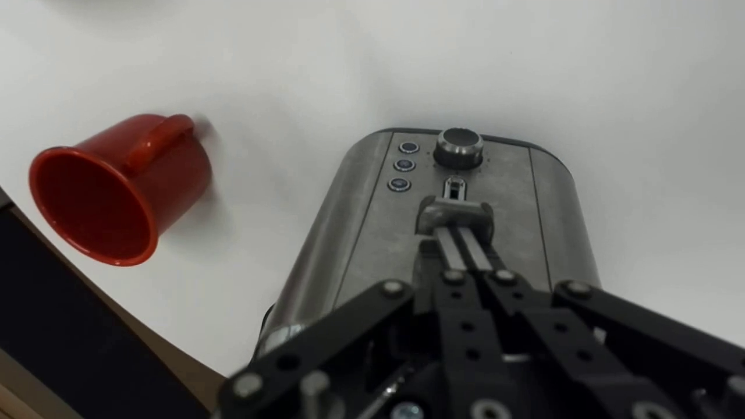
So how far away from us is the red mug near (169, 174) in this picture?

around 11.7 inches

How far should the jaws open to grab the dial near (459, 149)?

around 1.0 inches

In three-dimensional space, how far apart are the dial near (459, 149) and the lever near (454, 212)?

around 2.7 inches

